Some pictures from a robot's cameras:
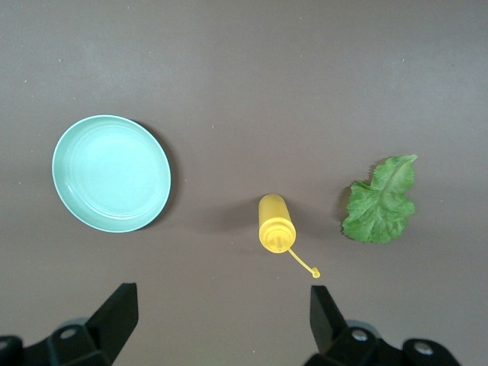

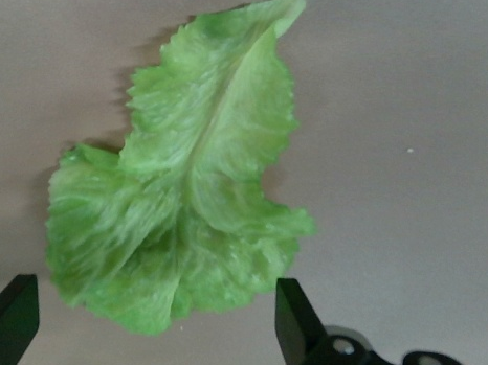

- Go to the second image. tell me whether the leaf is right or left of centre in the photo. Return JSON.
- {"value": "left"}
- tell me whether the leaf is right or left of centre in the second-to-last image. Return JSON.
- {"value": "right"}
